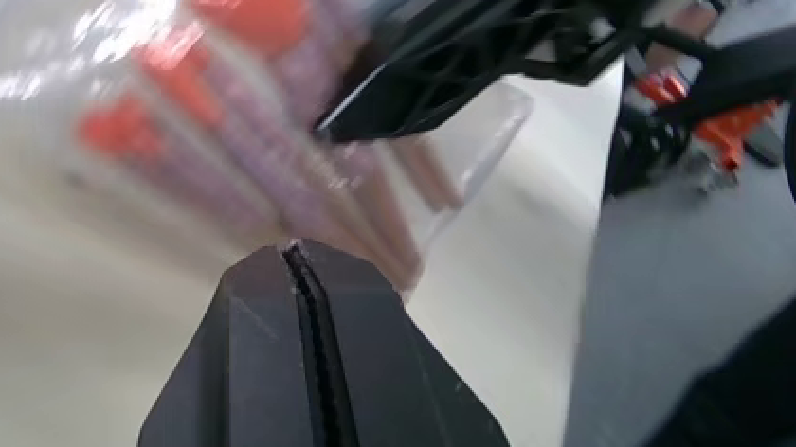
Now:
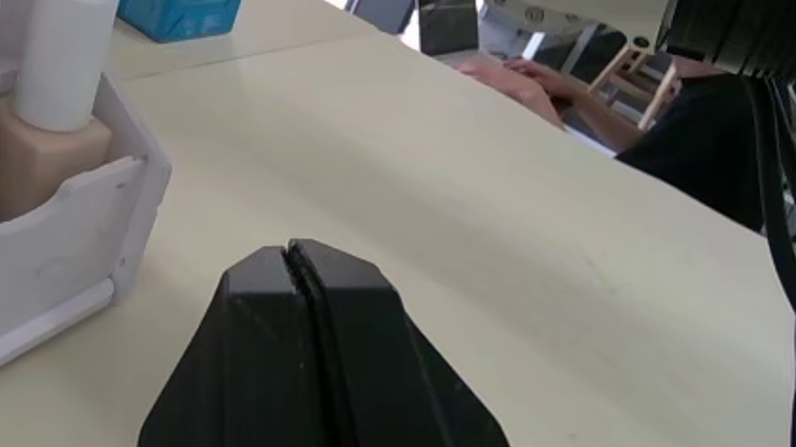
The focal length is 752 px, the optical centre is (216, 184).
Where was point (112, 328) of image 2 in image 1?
out of view
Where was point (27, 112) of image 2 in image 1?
out of view
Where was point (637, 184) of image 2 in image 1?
out of view
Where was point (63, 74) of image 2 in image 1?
out of view
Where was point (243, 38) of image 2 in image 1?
out of view
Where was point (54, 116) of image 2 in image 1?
out of view
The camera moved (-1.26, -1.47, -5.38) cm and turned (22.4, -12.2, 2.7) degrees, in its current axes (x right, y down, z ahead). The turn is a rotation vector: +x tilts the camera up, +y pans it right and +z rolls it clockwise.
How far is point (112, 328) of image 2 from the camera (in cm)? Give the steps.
Match in image 1: out of view, so can't triangulate
Depth by eye ≈ 27.8 cm
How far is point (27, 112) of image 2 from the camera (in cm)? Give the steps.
Match in image 1: out of view, so can't triangulate
Depth by eye ≈ 22.9 cm
